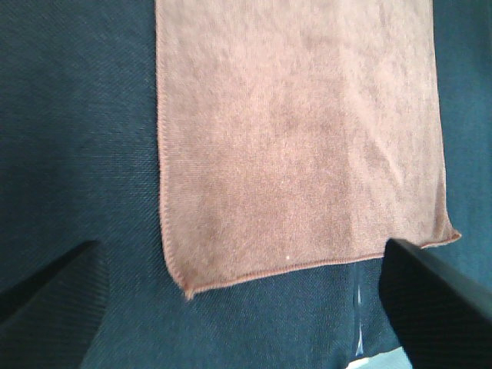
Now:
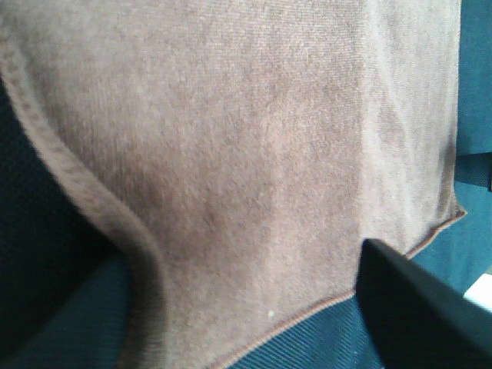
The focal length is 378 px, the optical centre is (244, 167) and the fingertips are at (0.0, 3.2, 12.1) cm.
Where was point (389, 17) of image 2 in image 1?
[370, 88]
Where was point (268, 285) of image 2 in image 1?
[285, 239]
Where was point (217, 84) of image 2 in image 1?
[256, 118]
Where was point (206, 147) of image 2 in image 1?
[248, 149]
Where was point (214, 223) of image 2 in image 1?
[249, 190]
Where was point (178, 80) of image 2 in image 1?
[236, 114]
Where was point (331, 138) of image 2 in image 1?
[327, 155]
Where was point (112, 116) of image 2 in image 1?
[203, 127]
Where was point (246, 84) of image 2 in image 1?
[272, 119]
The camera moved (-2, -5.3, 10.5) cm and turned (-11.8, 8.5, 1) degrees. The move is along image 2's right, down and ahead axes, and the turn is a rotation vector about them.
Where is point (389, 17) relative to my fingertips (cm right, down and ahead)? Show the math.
Same point in image 1: (370, 88)
Lens distortion: small
Without the rotation = (370, 88) rotated by (11.8, -8.5, -1) degrees = (314, 5)
Shift in x = 314 - 389 = -75 px
Pixels from centre = 314 - 244 = 70 px
Depth = (focal length * move right - pixels from centre * move ahead) / shift = (378 * (-2) - 70 * 10.5) / (-75) = (-756 - 735) / (-75) = -1491 / (-75) = 19.9 cm
Right of the camera: about 7.5 cm
Down from the camera: about -7.8 cm
From the fingertips = (right, down, depth) - fingertips = (7.5, -7.8, 19.9) - (0.0, 3.2, 12.1) = (7.5, -11.0, 7.8) cm
Would the fingertips close on that exact spot? no
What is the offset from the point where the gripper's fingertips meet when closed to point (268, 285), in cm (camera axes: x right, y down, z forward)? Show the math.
Same point in image 1: (285, 239)
Lens distortion: small
Without the rotation = (285, 239) rotated by (11.8, -8.5, -1) degrees = (229, 160)
Shift in y = 160 - 285 = -125 px
Pixels from centre = 160 - 167 = -7 px
Depth = (focal length * move down - pixels from centre * move ahead) / shift = (378 * (-5.3) - (-7) * 10.5) / (-125) = (-2003.4 - (-73.5)) / (-125) = -1929.9 / (-125) = 15.4 cm
Right of the camera = (x - centre x) * depth / focal length = (268 - 244) * 15.4 / 378 = 1.0 cm
Down from the camera = (y - centre y) * depth / focal length = (285 - 167) * 15.4 / 378 = 4.8 cm
From the fingertips = (right, down, depth) - fingertips = (1.0, 4.8, 15.4) - (0.0, 3.2, 12.1) = (1.0, 1.6, 3.3) cm
Would the fingertips close on that exact spot? no
